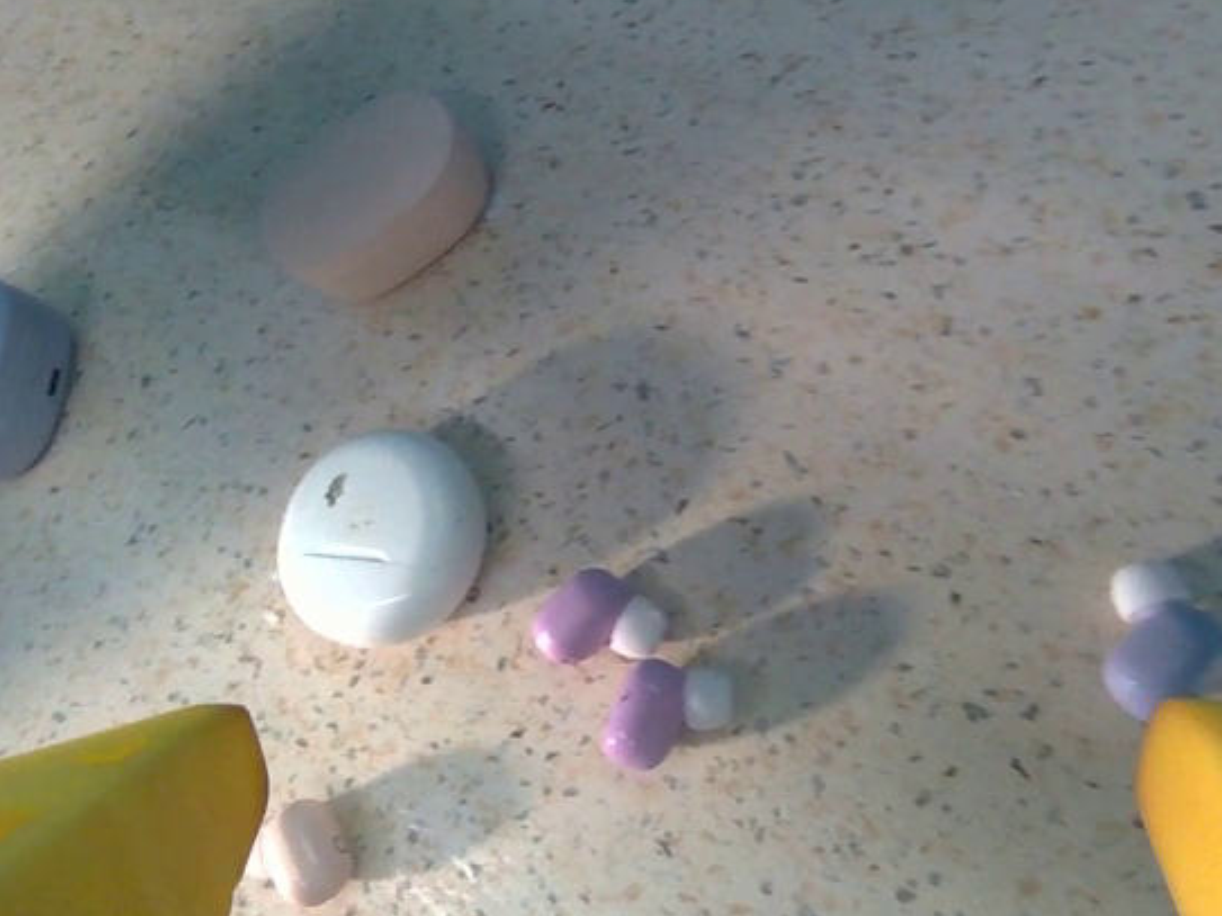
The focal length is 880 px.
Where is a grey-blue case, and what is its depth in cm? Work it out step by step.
Location: (3, 374)
Edge pixels: (20, 291), (20, 476)
Apparent span = 476 - 291 = 185 px
Real span ≈ 5.4 cm
Distance from the camera = focal length * real span / apparent span = 880 * 5.4 / 185 = 25.7 cm
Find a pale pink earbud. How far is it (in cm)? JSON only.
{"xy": [307, 851], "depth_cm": 18.1}
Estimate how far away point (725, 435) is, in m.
0.20
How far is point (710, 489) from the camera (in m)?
0.19
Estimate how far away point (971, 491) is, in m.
0.18
